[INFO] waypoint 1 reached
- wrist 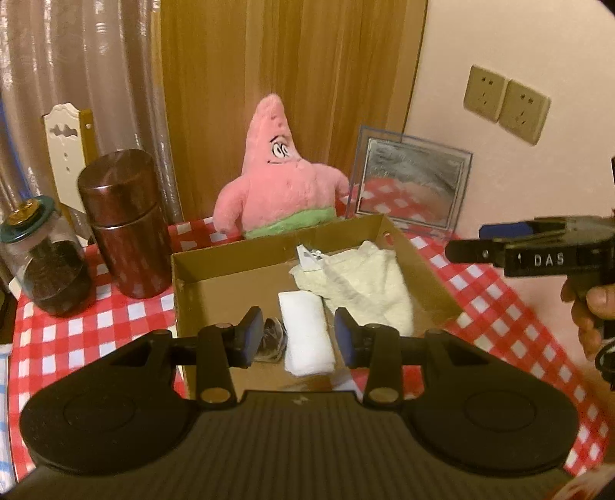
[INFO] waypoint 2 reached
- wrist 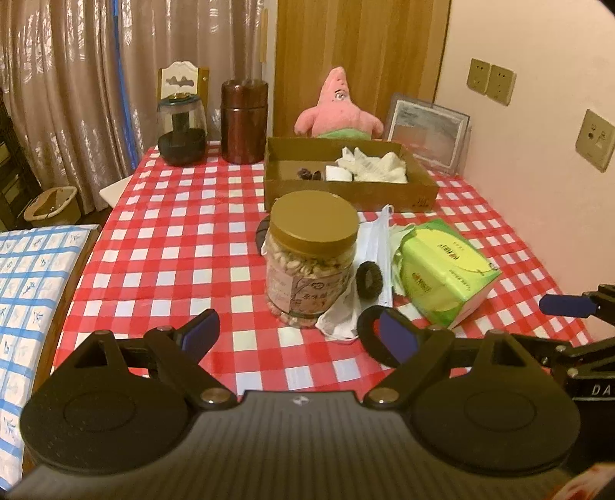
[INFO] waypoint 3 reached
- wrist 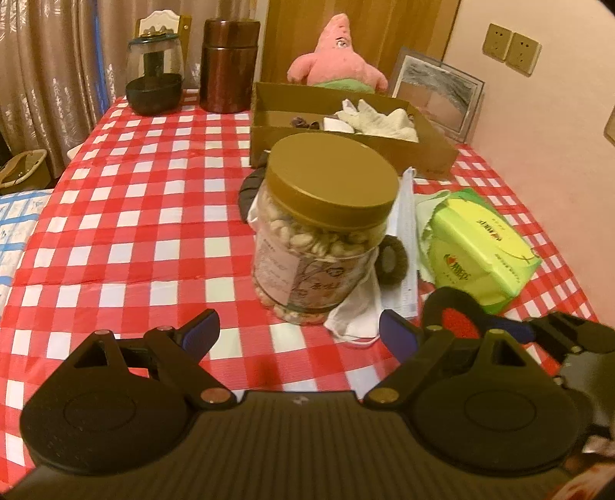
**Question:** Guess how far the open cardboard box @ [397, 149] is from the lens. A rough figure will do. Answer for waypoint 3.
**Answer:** 394 millimeters

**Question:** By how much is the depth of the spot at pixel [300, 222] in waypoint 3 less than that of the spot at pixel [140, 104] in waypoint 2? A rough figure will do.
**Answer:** 1128 millimeters

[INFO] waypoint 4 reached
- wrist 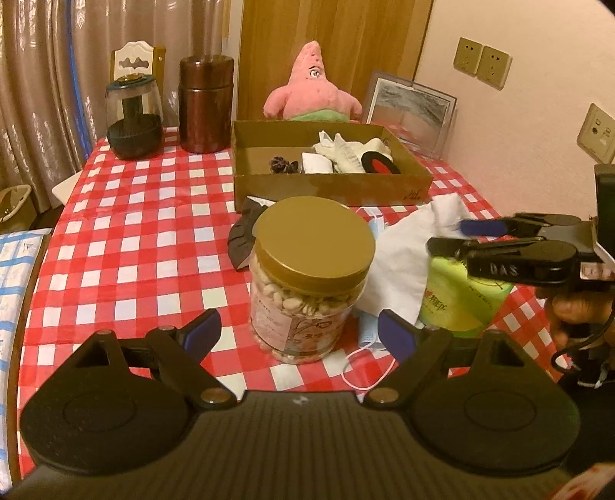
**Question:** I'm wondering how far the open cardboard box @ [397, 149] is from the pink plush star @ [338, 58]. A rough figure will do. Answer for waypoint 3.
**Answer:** 259 millimeters

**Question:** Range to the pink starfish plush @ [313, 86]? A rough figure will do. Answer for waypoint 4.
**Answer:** 534 millimeters

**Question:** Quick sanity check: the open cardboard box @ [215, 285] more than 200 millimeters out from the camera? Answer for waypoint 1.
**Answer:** Yes

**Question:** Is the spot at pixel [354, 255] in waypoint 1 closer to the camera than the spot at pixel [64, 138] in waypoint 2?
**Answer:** Yes

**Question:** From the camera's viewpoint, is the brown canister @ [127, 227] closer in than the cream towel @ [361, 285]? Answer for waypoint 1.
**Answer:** Yes

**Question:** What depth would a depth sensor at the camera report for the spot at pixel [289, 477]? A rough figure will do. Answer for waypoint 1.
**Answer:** 38 millimeters

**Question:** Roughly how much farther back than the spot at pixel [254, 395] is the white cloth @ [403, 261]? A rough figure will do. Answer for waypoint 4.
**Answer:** 209 millimeters

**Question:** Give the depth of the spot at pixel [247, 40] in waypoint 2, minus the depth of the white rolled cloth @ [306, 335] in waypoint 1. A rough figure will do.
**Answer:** 880 millimeters

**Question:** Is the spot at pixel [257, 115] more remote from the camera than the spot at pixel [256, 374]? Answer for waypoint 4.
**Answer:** Yes

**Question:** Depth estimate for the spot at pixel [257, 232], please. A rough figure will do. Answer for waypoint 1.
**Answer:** 407 millimeters

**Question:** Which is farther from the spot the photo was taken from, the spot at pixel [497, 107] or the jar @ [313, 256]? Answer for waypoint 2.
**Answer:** The spot at pixel [497, 107]

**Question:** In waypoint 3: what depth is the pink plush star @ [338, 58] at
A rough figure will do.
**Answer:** 487 millimeters

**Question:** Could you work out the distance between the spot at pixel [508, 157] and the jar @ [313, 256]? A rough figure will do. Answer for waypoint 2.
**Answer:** 573 millimeters

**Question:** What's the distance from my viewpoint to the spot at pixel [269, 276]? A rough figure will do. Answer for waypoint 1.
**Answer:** 422 millimeters

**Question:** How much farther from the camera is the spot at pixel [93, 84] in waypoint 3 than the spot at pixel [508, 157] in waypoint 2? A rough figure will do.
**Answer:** 533 millimeters

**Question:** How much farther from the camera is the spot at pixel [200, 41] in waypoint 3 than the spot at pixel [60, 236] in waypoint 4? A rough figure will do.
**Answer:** 768 millimeters

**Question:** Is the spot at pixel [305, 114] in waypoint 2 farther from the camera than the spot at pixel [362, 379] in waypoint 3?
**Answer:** Yes

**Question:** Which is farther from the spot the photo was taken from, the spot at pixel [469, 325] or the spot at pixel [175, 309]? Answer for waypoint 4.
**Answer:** The spot at pixel [175, 309]

